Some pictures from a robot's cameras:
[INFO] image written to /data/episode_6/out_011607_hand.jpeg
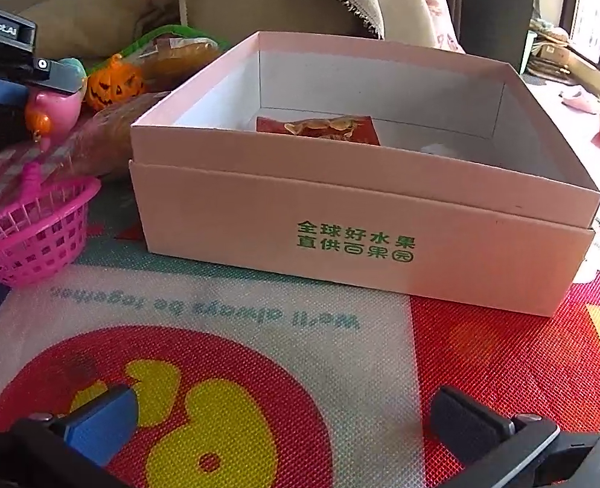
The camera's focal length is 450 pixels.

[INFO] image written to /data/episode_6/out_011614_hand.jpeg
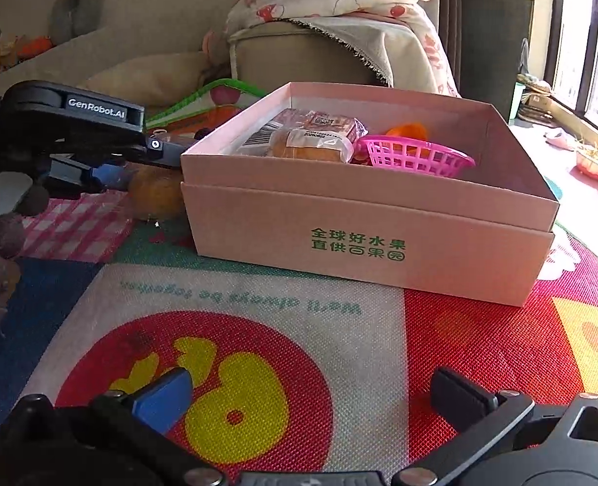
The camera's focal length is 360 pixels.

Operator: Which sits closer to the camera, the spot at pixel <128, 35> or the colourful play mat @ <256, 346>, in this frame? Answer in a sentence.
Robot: For the spot at pixel <128, 35> versus the colourful play mat @ <256, 346>, closer to the camera is the colourful play mat @ <256, 346>.
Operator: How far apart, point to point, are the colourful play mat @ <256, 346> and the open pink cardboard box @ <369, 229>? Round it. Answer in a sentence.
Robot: The distance of the colourful play mat @ <256, 346> from the open pink cardboard box @ <369, 229> is about 0.08 m.
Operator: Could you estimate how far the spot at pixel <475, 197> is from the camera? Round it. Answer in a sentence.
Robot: Relative to the camera, the spot at pixel <475, 197> sits at a depth of 0.15 m.
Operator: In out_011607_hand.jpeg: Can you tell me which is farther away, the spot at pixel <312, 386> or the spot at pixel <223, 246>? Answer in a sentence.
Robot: From the camera's viewpoint, the farther of the spot at pixel <312, 386> and the spot at pixel <223, 246> is the spot at pixel <223, 246>.
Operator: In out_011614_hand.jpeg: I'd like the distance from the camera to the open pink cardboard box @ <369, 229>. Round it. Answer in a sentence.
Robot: The open pink cardboard box @ <369, 229> appears at a camera distance of 0.18 m.
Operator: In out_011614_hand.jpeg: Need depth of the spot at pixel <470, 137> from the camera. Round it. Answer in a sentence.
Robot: The spot at pixel <470, 137> appears at a camera distance of 0.31 m.
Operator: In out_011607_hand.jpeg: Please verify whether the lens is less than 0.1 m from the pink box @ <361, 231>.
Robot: No
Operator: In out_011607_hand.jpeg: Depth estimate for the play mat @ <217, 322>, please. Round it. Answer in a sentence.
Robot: Along the camera's viewing axis, the play mat @ <217, 322> is 0.18 m out.
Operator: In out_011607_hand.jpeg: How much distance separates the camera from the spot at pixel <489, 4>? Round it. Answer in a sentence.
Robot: The camera is separated from the spot at pixel <489, 4> by 0.84 m.
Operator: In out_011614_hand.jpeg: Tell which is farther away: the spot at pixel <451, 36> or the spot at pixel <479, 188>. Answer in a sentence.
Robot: Of the spot at pixel <451, 36> and the spot at pixel <479, 188>, the one farther from the camera is the spot at pixel <451, 36>.
